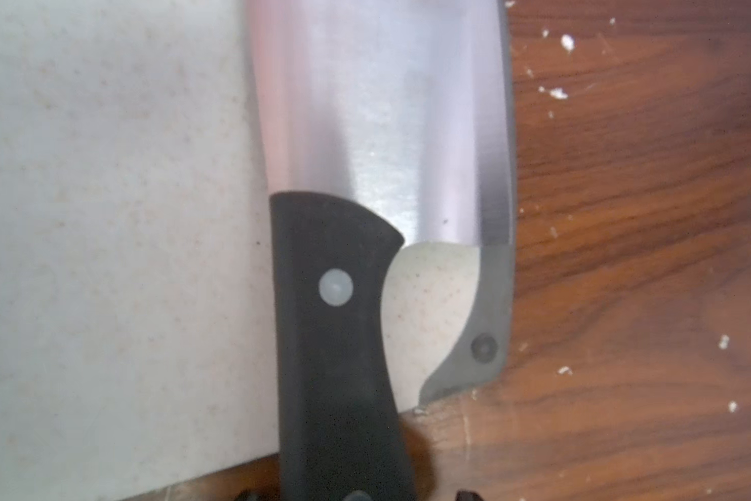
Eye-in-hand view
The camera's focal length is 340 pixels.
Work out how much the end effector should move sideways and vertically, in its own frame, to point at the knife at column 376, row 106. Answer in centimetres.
Go 0.5 centimetres right and 9.0 centimetres up.
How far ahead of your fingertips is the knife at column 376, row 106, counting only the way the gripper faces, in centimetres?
Around 3.8 centimetres to go.
